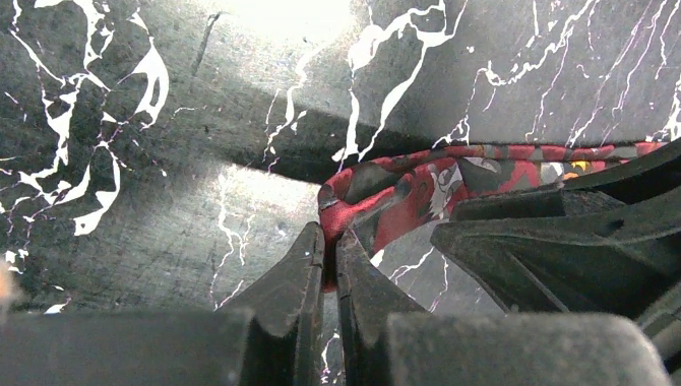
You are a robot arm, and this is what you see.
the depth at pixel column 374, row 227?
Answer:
6.5 inches
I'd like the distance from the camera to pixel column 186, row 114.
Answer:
6.7 inches
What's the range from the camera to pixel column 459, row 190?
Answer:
8.6 inches
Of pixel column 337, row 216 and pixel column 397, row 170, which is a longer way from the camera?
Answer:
Pixel column 397, row 170
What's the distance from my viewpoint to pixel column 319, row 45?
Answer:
7.1 inches
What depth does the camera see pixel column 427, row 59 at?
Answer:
8.1 inches
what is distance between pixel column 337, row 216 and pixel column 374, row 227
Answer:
1.2 inches
